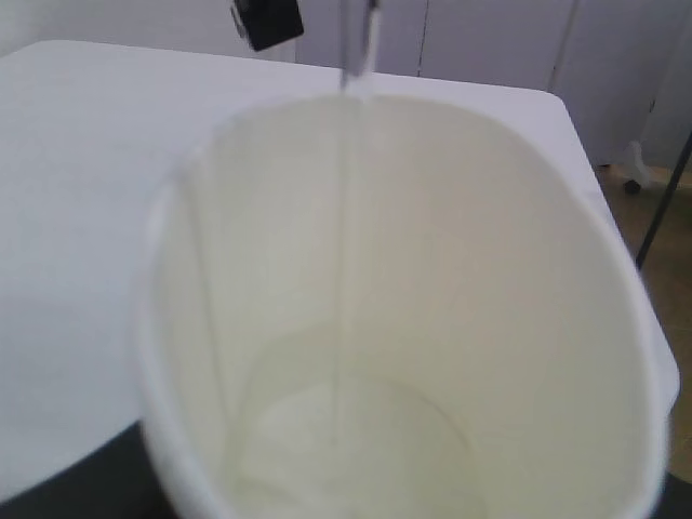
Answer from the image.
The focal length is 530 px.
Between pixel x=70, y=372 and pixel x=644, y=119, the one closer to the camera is pixel x=70, y=372.
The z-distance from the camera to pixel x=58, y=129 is 45.9 cm.
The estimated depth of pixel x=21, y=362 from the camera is 25.4 cm.
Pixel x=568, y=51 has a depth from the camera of 160.1 cm.
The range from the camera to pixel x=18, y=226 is 34.2 cm.
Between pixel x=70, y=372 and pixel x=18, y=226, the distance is 14.0 cm.
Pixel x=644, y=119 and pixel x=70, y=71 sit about 173.8 cm from each other.
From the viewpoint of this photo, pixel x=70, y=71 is 56.9 cm away.
